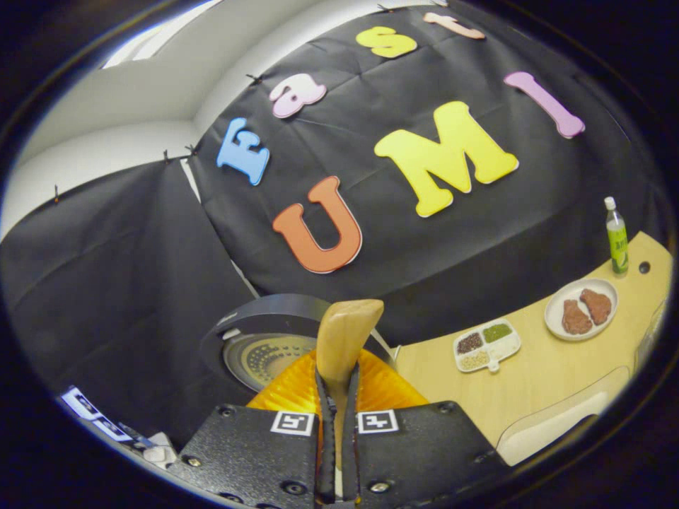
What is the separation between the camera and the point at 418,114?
52.9 cm

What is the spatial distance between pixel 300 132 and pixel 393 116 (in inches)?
12.63

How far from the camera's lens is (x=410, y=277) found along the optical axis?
0.640 metres

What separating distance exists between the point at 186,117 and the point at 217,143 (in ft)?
5.903

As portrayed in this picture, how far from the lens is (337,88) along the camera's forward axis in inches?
23.31

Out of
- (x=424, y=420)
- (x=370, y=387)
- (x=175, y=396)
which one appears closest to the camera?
(x=424, y=420)

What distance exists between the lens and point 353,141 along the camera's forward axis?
0.627m

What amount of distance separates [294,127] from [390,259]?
0.607 meters

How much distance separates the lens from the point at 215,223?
2.991 ft

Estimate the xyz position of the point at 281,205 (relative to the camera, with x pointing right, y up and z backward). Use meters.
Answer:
(-0.202, 0.196, -0.768)

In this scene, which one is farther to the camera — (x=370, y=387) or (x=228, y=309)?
(x=228, y=309)

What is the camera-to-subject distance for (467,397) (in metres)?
0.320

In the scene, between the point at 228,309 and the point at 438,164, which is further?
the point at 228,309

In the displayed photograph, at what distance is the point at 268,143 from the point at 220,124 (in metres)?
0.382

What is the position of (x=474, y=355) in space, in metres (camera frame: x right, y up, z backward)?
(0.325, -0.267, -0.426)

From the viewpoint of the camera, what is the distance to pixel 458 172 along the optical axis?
530 millimetres

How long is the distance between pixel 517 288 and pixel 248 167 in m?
1.043

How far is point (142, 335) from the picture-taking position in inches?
20.57

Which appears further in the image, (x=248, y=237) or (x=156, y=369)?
(x=248, y=237)

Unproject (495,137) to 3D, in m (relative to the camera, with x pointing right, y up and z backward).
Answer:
(0.449, 0.377, -0.451)

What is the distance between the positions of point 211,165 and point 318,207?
62.8cm

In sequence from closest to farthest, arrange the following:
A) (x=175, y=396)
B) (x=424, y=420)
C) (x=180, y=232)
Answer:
(x=424, y=420) < (x=175, y=396) < (x=180, y=232)

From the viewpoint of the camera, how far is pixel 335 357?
96 mm
